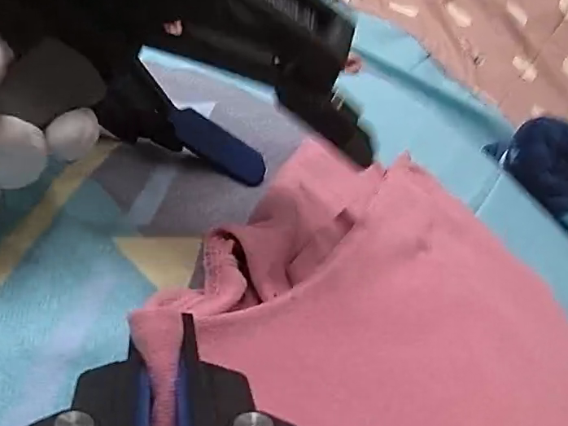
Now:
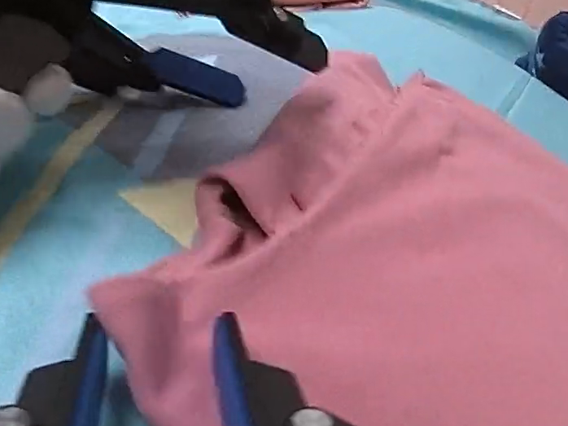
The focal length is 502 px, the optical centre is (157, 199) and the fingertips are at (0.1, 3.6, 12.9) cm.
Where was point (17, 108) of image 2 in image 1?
[37, 146]
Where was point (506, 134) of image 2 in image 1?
[475, 231]
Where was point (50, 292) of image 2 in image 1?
[38, 336]
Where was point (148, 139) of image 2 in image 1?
[146, 184]
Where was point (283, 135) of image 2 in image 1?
[282, 203]
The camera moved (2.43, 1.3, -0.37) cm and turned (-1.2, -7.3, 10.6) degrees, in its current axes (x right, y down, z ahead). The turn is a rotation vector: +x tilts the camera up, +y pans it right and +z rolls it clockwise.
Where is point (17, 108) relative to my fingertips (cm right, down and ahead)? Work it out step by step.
Same point in image 1: (37, 146)
Lens distortion: small
Without the rotation = (37, 146) rotated by (1.2, 7.3, -10.6) degrees = (94, 153)
Disparity in x = 94 - 17 = 77 px
Pixels from centre = 94 - 157 = -63 px
Depth = (focal length · move right - pixels from centre · move ahead) / disparity = (502 · 2.43 - (-63) · (-0.37)) / 77 = (1219.86 - 23.31) / 77 = 1196.55 / 77 = 15.5 cm
Right of the camera ≈ -4.5 cm
Down from the camera ≈ -2.9 cm
From the fingertips = (right, down, depth) - fingertips = (-4.5, -2.9, 15.5) - (0.1, 3.6, 12.9) = (-4.6, -6.5, 2.6) cm
Between the fingers? no
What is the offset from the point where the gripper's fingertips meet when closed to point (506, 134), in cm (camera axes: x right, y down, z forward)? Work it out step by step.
Same point in image 1: (475, 231)
Lens distortion: too large to triangulate
Depth by eye ≈ 25.0 cm
Right of the camera ≈ 21.3 cm
Down from the camera ≈ -3.9 cm
From the fingertips = (right, down, depth) - fingertips = (21.3, -3.9, 25.0) - (0.1, 3.6, 12.9) = (21.2, -7.5, 12.1) cm
Between the fingers? no
